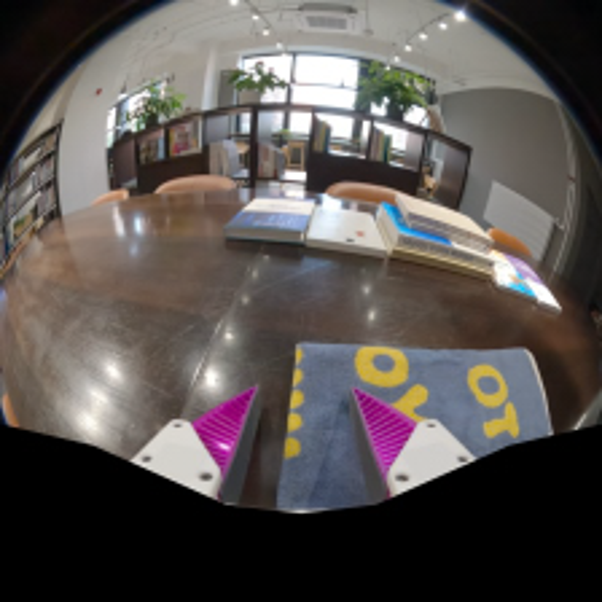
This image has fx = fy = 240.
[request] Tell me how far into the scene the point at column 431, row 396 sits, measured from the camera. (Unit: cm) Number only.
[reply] 17.9
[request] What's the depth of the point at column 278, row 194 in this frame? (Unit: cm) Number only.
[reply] 69.0
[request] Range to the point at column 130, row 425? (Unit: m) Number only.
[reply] 0.147
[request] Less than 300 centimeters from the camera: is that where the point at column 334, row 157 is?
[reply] Yep
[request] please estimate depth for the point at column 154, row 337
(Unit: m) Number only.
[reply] 0.232
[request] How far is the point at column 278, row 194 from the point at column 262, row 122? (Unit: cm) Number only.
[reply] 107.1
